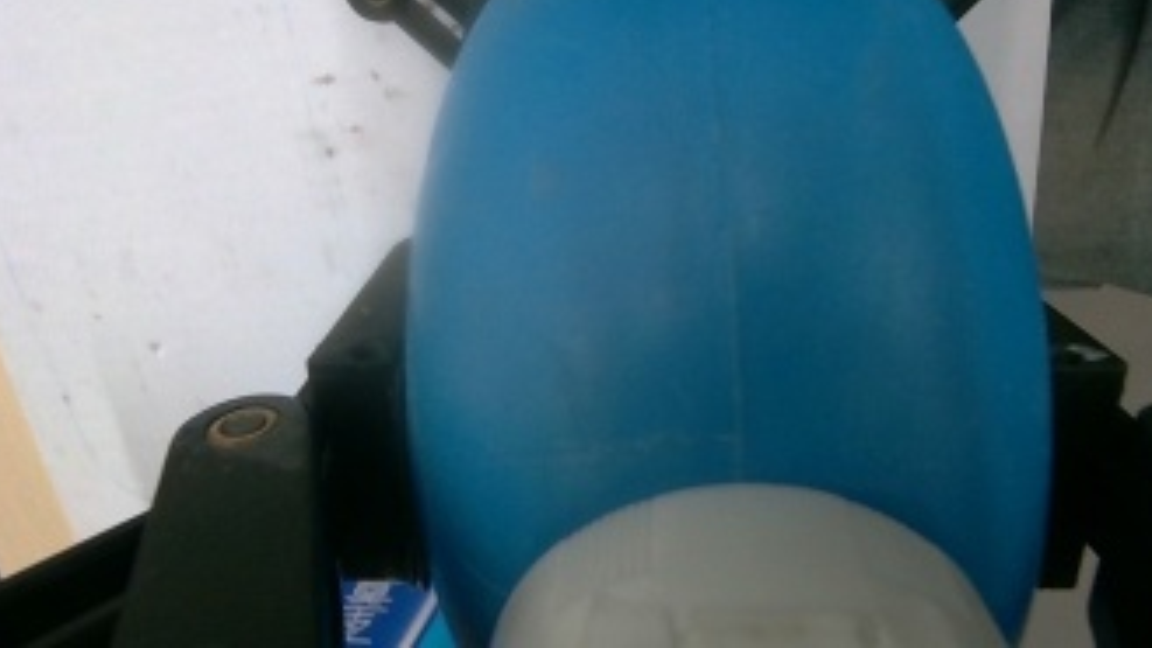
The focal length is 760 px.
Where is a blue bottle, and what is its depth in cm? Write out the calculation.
Location: (726, 243)
Endpoints: (411, 269), (1034, 269)
Size in the image = 1034 − 411 = 623 px
Real size ≈ 6.0 cm
Distance from the camera = focal length × real size ÷ size in the image = 760 × 6.0 ÷ 623 = 7.3 cm
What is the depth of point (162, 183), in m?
0.35
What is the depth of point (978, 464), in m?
0.07
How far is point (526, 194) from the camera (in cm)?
7.1
